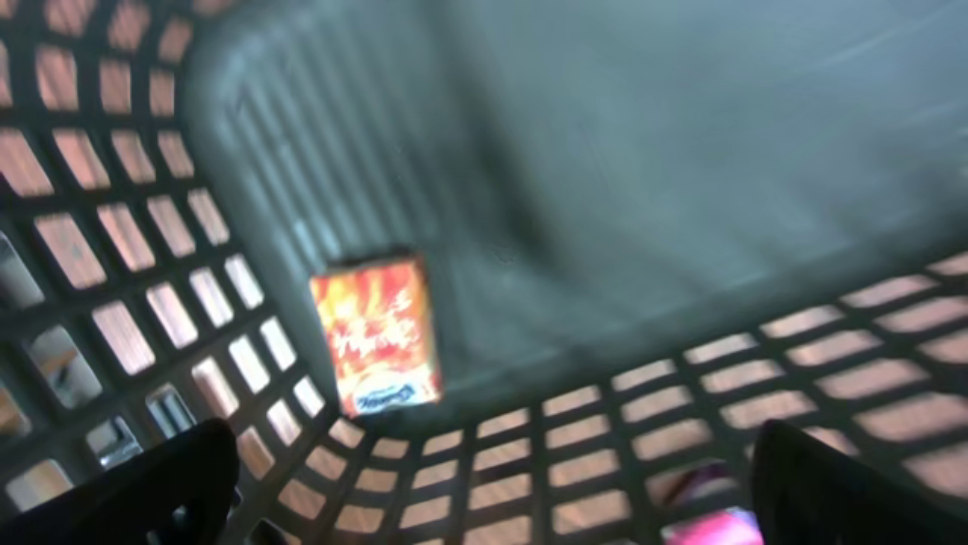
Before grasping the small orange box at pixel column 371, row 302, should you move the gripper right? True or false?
False
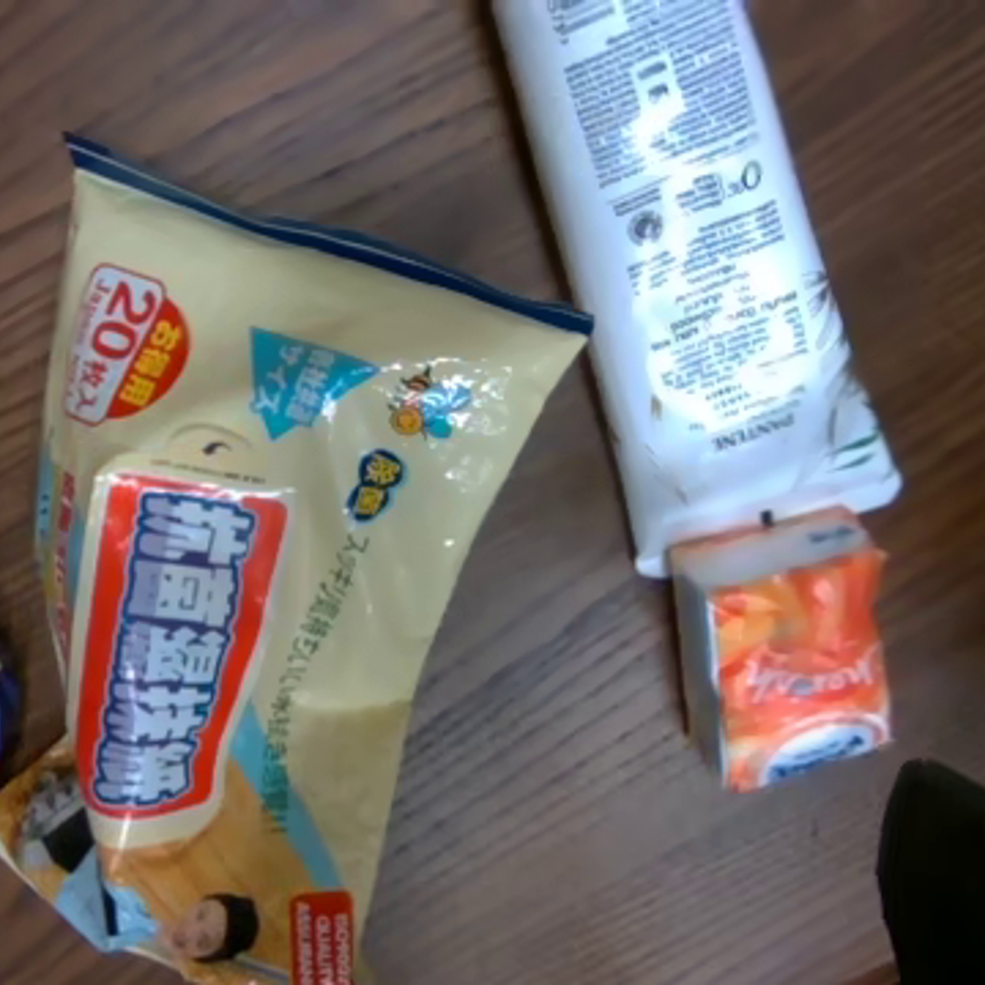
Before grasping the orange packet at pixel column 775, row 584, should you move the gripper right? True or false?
True
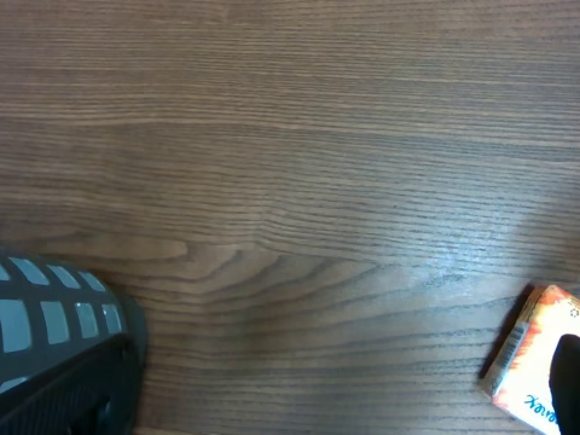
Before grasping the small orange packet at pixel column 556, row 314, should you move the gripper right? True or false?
True
